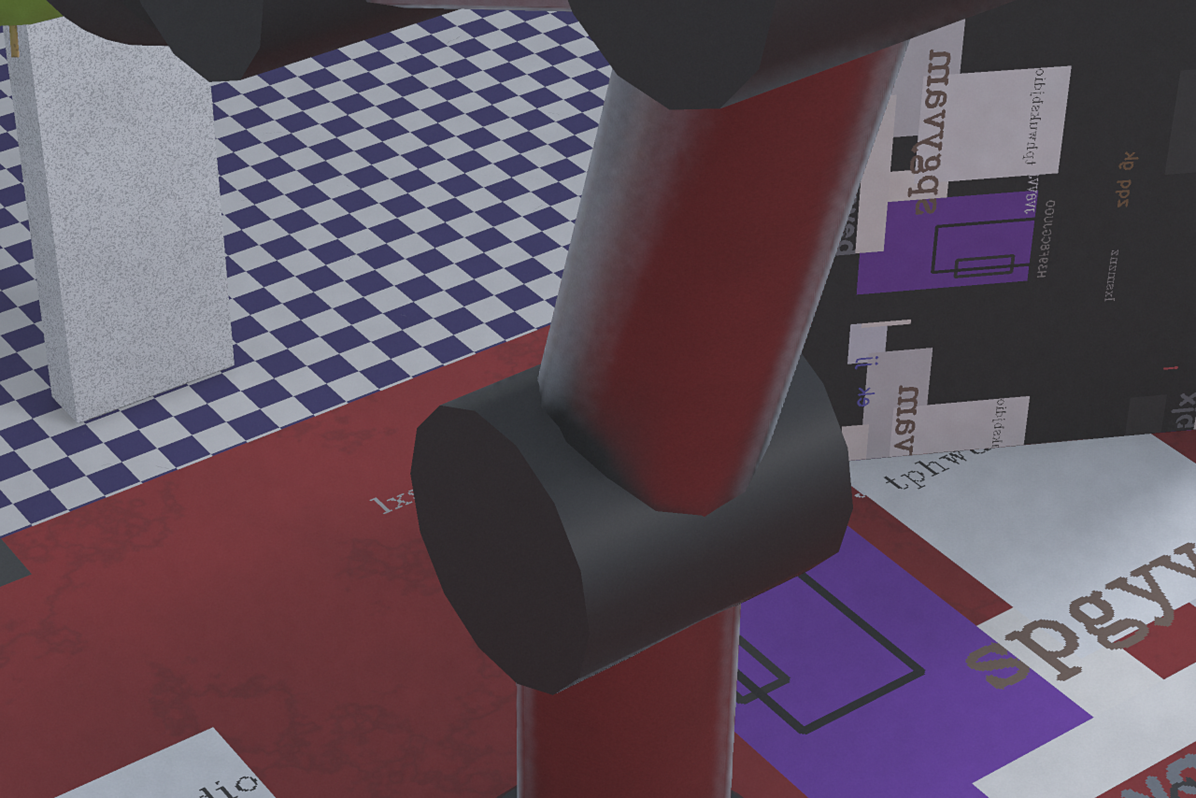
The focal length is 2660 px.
Input: How far is the point at (647,734) away from the point at (1003,335), in centimeters?
Output: My estimate is 30.5 cm.
Input: Need depth of the point at (1183,226) from the camera. I need it in centimeters.
Output: 89.7 cm or so.
Input: How far is the point at (1003,335) from where the picture was taken, in centimeters?
Output: Roughly 91.1 cm.
Input: What's the depth of the point at (259,236) in this frame, in centimeters?
Output: Maybe 268.4 cm.
